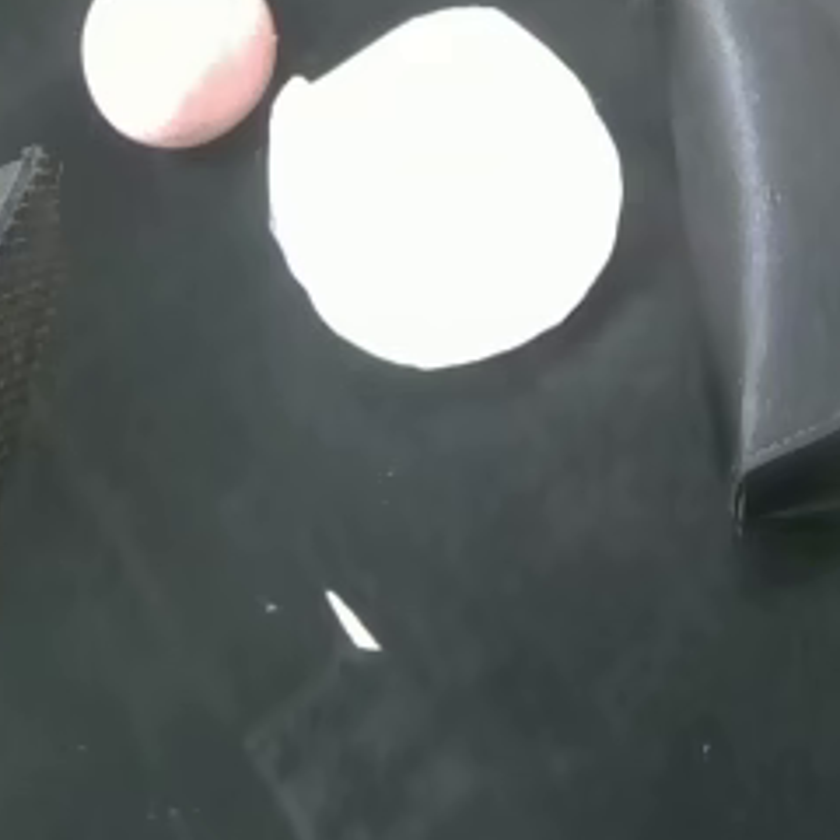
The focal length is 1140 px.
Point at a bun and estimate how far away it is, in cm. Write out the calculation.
Position in the image: (180, 43)
Opposite edges: (82, 49), (274, 49)
Apparent size = 274 - 82 = 192 px
Physical size: about 6.6 cm
Distance from the camera = focal length * physical size / apparent size = 1140 * 6.6 / 192 = 39.2 cm
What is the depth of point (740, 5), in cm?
31.4
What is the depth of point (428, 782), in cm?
28.6
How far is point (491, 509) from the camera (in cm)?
31.2
